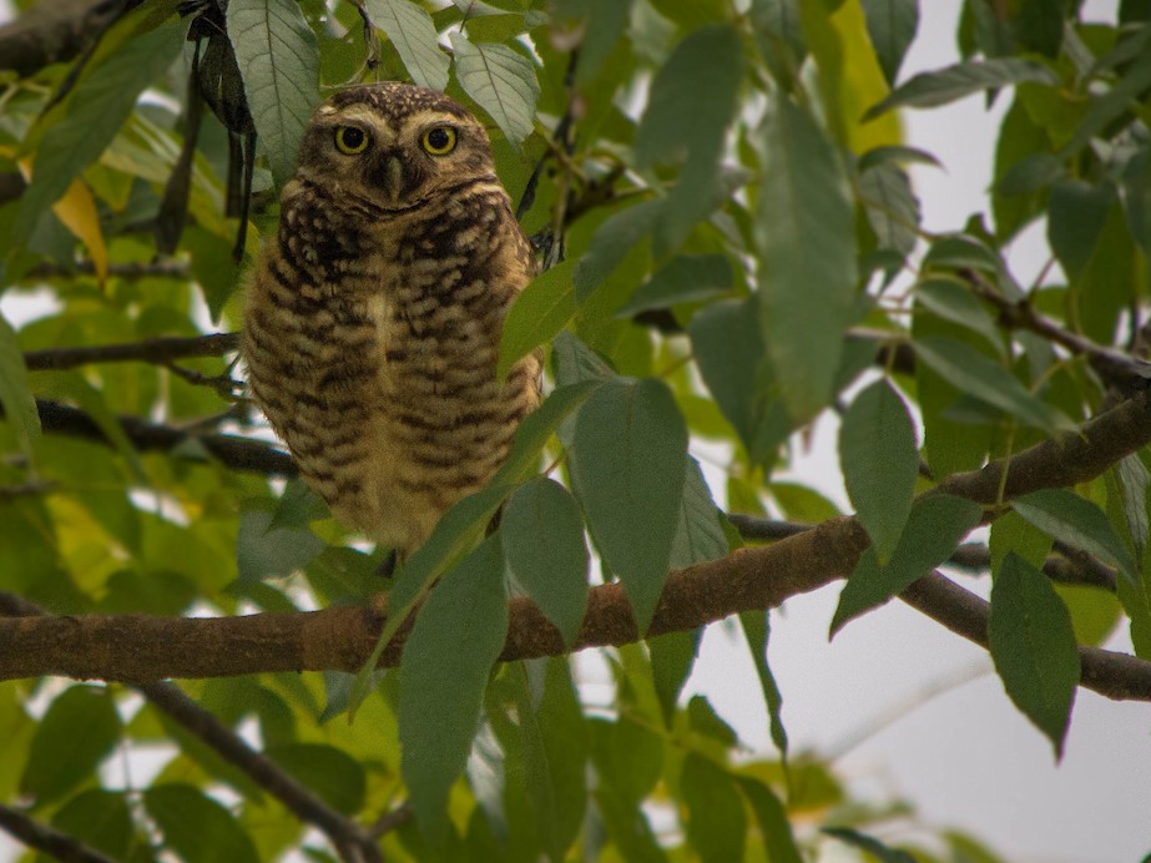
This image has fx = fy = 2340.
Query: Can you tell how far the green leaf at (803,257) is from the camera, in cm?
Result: 86.3cm.
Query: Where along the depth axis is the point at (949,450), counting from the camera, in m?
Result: Somewhere near 1.164m.
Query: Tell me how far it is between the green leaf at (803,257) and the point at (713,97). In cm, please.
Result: The distance is about 7.4cm.
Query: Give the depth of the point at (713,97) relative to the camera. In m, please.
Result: 0.891m, roughly.
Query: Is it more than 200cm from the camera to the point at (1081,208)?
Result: no
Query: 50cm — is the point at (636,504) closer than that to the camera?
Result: no
